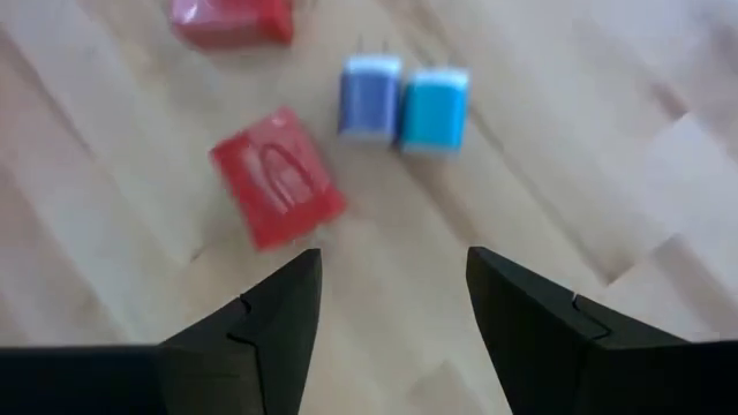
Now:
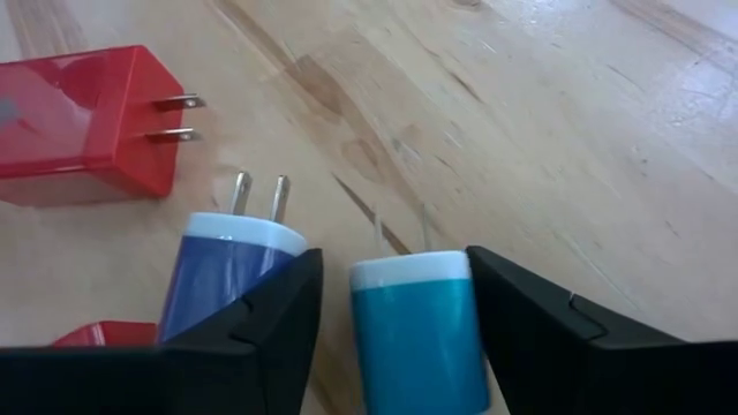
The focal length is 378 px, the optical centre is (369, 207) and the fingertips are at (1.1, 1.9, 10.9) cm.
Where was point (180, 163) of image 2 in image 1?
[296, 21]
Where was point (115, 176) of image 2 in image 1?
[270, 31]
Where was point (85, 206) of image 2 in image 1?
[236, 52]
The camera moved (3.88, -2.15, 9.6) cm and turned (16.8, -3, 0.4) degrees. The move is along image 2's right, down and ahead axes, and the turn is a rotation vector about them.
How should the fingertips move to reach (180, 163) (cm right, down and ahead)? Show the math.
Same point in image 1: (296, 21)
Lens distortion: small
With the camera's turn undone = (296, 21) rotated by (-16.8, 3, -0.4) degrees = (321, 146)
Disparity in x = 321 − 180 = 141 px
Pixels from centre = 321 − 369 = -48 px
Depth = (focal length × move right − pixels from centre × move ahead) ÷ disparity = (378 × 3.88 − (-48) × 9.6) ÷ 141 = (1466.64 − (-460.8)) ÷ 141 = 1927.44 ÷ 141 = 13.7 cm
Right of the camera = (x − centre x) × depth ÷ focal length = (180 − 369) × 13.7 ÷ 378 = -6.8 cm
Down from the camera = (y − centre y) × depth ÷ focal length = (163 − 207) × 13.7 ÷ 378 = -1.6 cm
Offset = (right, down, depth) − fingertips = (-6.8, -1.6, 13.7) − (1.1, 1.9, 10.9) = (-7.9, -3.5, 2.8) cm
Would the fingertips close on that exact spot? no
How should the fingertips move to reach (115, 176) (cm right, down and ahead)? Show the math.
Same point in image 1: (270, 31)
Lens distortion: small
With the camera's turn undone = (270, 31) rotated by (-16.8, 3, -0.4) degrees = (298, 155)
Disparity in x = 298 − 115 = 183 px
Pixels from centre = 298 − 369 = -71 px
Depth = (focal length × move right − pixels from centre × move ahead) ÷ disparity = (378 × 3.88 − (-71) × 9.6) ÷ 183 = (1466.64 − (-681.6)) ÷ 183 = 2148.24 ÷ 183 = 11.7 cm
Right of the camera = (x − centre x) × depth ÷ focal length = (115 − 369) × 11.7 ÷ 378 = -7.9 cm
Down from the camera = (y − centre y) × depth ÷ focal length = (176 − 207) × 11.7 ÷ 378 = -1.0 cm
Offset = (right, down, depth) − fingertips = (-7.9, -1.0, 11.7) − (1.1, 1.9, 10.9) = (-9.0, -2.9, 0.8) cm
Would the fingertips close on that exact spot? no
